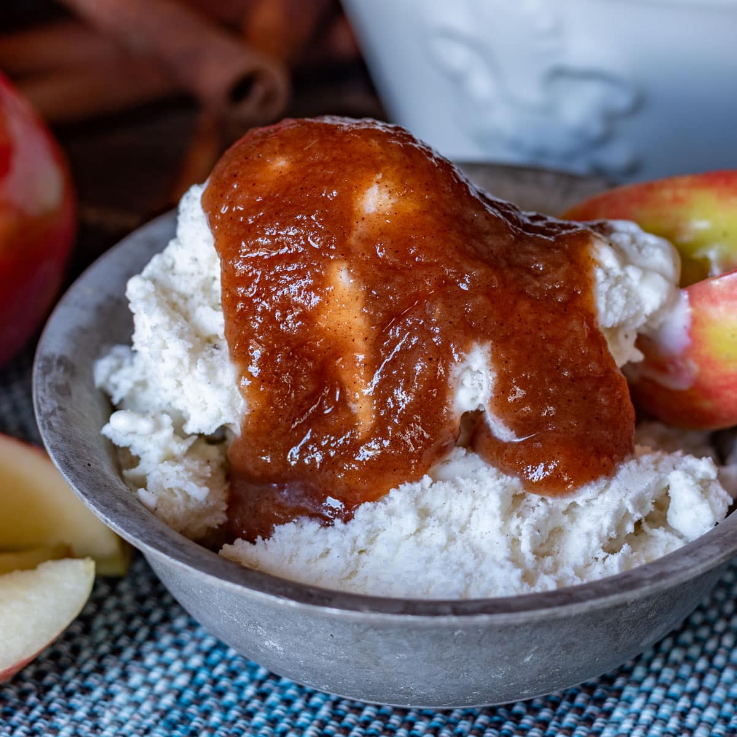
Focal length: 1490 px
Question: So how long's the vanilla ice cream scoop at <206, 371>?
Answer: 8.5 centimeters

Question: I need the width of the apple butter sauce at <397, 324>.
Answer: 5.9 centimeters

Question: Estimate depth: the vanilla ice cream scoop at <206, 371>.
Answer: 21.3 centimeters

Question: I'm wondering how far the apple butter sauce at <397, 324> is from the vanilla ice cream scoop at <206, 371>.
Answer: 2.8 centimeters

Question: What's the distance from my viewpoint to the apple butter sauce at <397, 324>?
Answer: 21.0 centimeters

